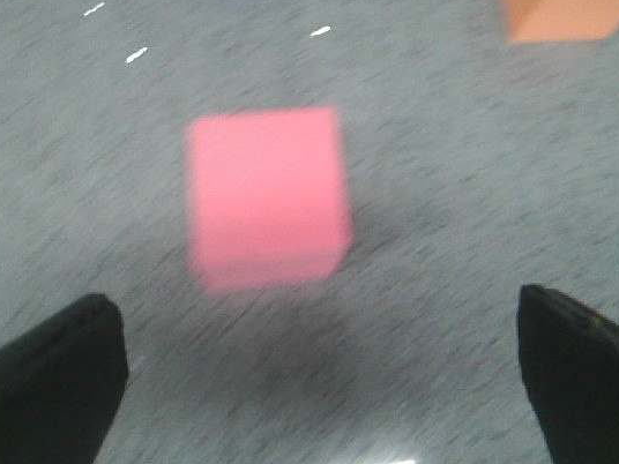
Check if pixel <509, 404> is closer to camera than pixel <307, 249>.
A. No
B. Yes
A. No
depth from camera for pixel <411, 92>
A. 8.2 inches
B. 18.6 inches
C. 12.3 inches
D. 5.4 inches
C. 12.3 inches
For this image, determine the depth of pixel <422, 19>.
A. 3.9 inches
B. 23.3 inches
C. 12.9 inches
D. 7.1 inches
C. 12.9 inches
